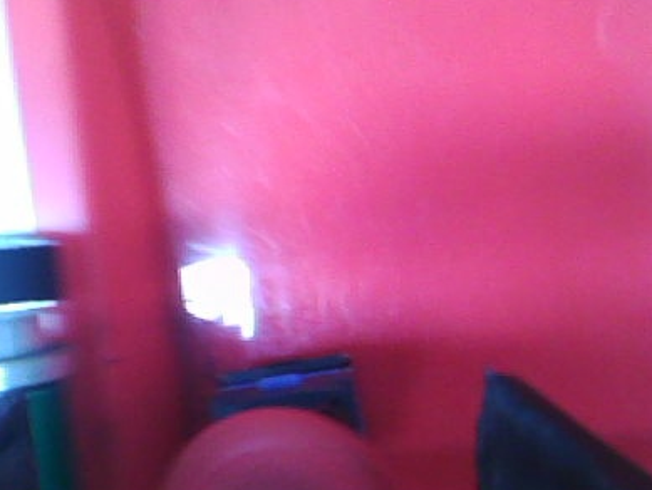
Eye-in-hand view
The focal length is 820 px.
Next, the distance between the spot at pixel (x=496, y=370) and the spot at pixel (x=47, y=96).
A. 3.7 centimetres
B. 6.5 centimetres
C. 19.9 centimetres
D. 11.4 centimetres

D

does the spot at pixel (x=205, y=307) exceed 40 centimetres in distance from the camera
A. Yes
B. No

B

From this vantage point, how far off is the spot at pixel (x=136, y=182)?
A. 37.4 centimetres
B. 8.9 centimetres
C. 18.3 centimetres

C

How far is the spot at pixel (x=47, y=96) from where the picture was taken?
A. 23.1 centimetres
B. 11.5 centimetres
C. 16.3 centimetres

C

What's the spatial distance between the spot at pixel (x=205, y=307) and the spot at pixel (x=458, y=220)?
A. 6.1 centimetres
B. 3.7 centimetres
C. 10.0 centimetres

A

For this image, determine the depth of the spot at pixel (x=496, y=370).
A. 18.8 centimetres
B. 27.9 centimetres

A

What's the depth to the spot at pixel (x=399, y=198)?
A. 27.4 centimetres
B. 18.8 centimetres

B

